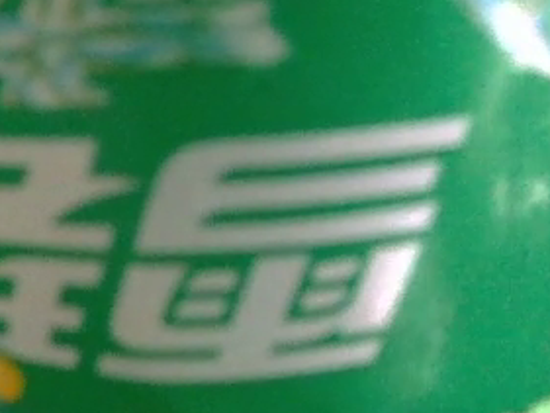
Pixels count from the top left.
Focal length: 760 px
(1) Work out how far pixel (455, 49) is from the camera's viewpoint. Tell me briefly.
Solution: Looking through the camera, pixel (455, 49) is about 1.6 inches away.
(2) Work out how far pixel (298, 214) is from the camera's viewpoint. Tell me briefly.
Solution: Looking through the camera, pixel (298, 214) is about 1.6 inches away.
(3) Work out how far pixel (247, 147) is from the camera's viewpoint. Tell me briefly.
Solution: Looking through the camera, pixel (247, 147) is about 1.6 inches away.
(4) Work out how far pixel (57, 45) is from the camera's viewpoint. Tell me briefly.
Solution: Looking through the camera, pixel (57, 45) is about 1.5 inches away.
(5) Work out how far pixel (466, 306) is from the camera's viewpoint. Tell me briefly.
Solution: Looking through the camera, pixel (466, 306) is about 1.8 inches away.
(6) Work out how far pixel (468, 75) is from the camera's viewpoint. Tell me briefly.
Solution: Looking through the camera, pixel (468, 75) is about 1.7 inches away.
